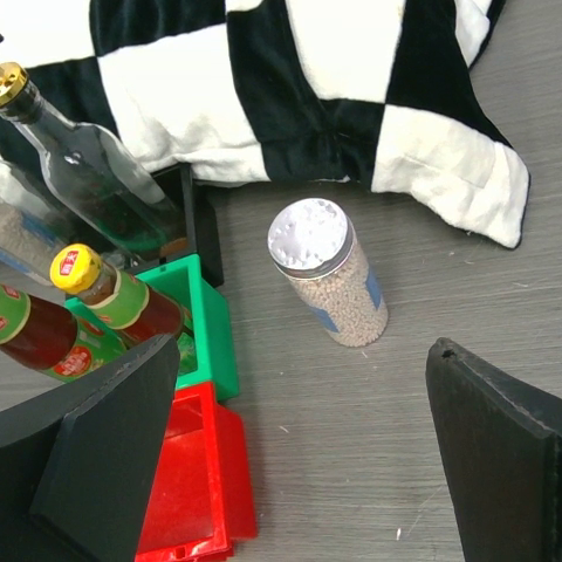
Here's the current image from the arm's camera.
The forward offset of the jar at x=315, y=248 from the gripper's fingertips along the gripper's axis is 148 millimetres.
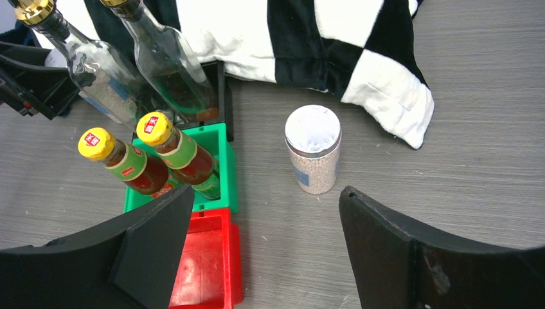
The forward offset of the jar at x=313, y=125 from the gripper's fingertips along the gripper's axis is 125 millimetres.
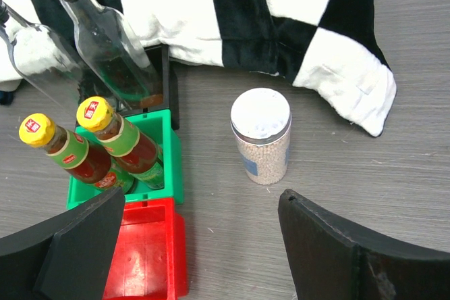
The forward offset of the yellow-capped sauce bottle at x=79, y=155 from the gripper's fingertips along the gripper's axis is 128 millimetres.
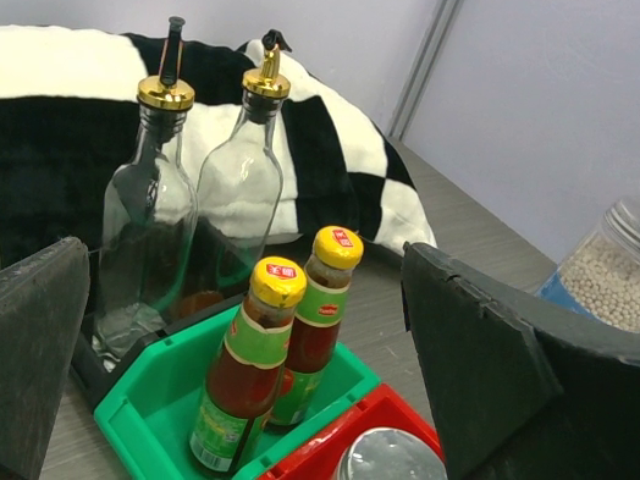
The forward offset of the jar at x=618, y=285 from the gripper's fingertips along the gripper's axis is 70 millimetres.
